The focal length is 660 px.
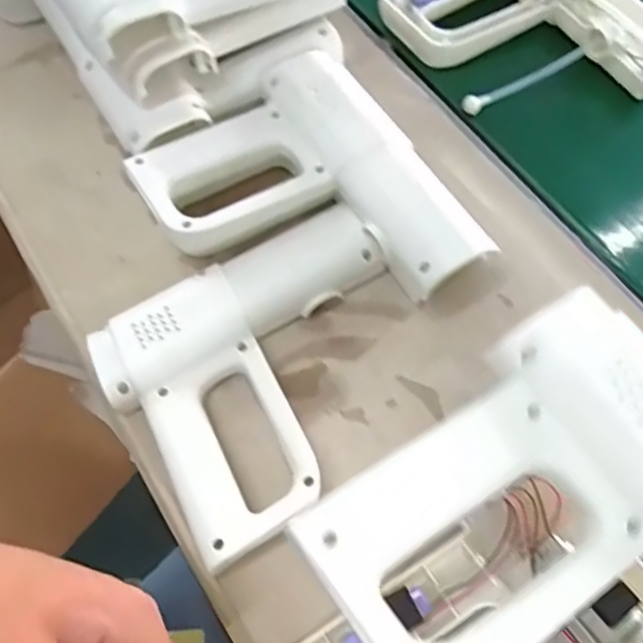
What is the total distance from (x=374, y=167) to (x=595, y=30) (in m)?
0.254

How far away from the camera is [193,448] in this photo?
419 millimetres

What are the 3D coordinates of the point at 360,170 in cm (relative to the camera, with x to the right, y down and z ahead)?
(2.6, -10.3, 44.9)

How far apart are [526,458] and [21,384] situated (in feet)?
2.210

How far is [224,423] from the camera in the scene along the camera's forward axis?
0.430 meters

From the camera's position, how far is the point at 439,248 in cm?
42.5

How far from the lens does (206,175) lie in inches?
18.62

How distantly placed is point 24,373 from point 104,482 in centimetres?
17.7

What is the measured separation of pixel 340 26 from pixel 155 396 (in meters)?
0.353

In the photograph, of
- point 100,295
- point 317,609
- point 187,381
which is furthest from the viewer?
point 100,295

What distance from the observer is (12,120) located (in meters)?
0.539

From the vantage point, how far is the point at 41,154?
519 millimetres

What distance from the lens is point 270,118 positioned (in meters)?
0.474

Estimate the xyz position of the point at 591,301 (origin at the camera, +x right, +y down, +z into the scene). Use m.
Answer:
(0.120, -0.009, 0.294)

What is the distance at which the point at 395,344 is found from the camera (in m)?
0.454

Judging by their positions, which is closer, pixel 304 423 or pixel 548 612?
pixel 548 612

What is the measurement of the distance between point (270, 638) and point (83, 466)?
53.0 cm

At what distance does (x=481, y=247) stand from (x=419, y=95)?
17.4 centimetres

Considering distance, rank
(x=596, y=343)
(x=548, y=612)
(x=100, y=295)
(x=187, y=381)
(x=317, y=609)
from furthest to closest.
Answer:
1. (x=100, y=295)
2. (x=187, y=381)
3. (x=317, y=609)
4. (x=596, y=343)
5. (x=548, y=612)

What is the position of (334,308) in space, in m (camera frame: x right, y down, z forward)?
(0.009, -0.009, 0.467)

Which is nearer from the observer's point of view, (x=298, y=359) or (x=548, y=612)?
(x=548, y=612)

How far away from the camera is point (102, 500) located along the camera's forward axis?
0.857 m

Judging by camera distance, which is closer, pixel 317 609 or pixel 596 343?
pixel 596 343
